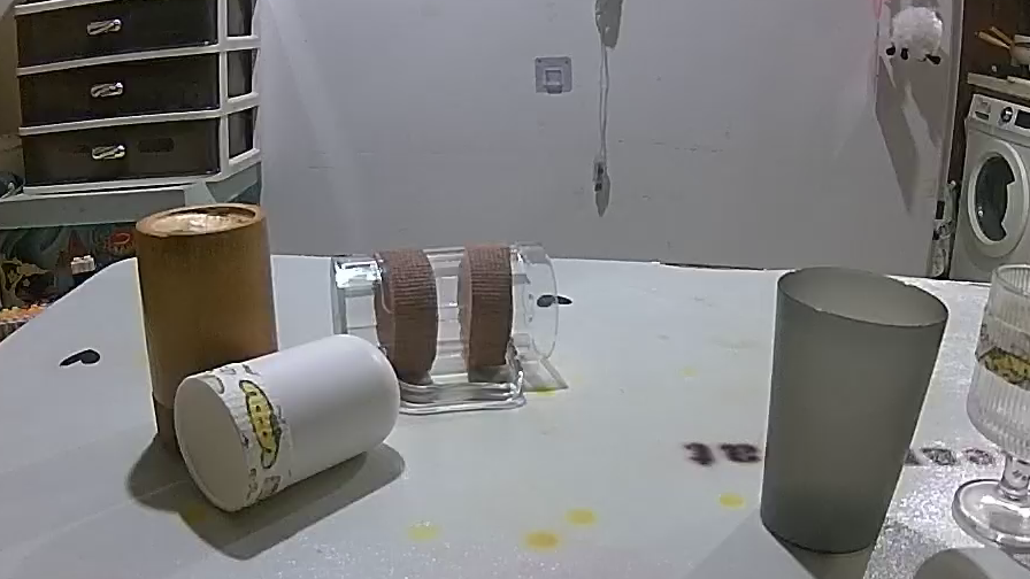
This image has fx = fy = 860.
If the arm must stay on the far side of the brown canister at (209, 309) from the grey tumbler, which side of the brown canister should it be on, left or right? Left
If this photo were printed on thin paper and viewed through the back against a light, would the grey tumbler appear to the left or right of the white paper cup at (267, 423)? Left
With scissors working up from the picture's bottom, which of the white paper cup or the grey tumbler do they reach first? The white paper cup
To centre the white paper cup by trimming the frame, which side should I trim, right or left? Right
